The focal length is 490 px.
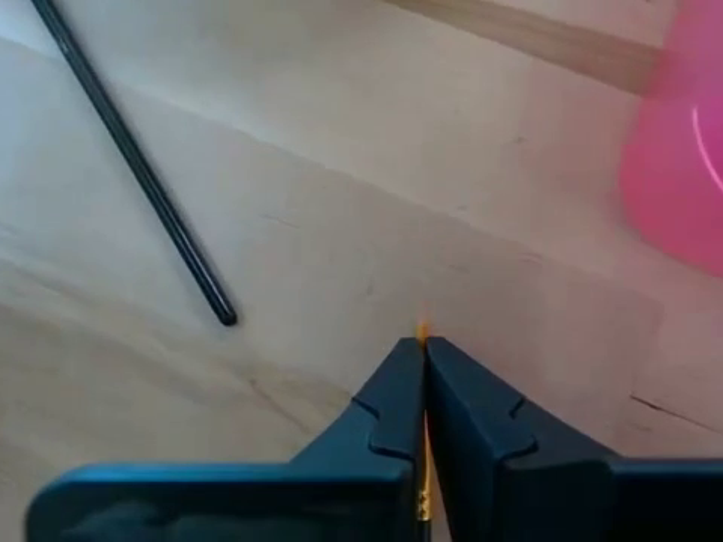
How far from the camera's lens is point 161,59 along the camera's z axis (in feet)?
0.408

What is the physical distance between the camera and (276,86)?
0.396 ft

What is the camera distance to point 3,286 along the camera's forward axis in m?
0.124

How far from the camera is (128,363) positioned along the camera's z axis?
0.390 ft

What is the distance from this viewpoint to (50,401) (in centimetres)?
12.0

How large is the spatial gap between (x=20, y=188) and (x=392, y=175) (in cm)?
9.4

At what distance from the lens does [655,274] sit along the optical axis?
0.108m

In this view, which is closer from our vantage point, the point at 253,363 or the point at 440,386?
the point at 440,386

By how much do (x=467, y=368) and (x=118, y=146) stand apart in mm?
99

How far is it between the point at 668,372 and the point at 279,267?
0.302 ft

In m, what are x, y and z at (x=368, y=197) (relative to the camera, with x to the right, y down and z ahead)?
(0.002, -0.017, 0.116)

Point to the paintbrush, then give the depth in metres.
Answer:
[131,158], 0.120 metres

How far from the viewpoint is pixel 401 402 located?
2.82 inches

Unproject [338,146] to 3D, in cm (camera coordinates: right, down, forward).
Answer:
(-0.5, -3.0, 11.8)

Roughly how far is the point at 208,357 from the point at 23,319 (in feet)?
0.157

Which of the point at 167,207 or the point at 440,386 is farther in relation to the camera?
the point at 167,207

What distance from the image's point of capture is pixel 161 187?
12.1 centimetres
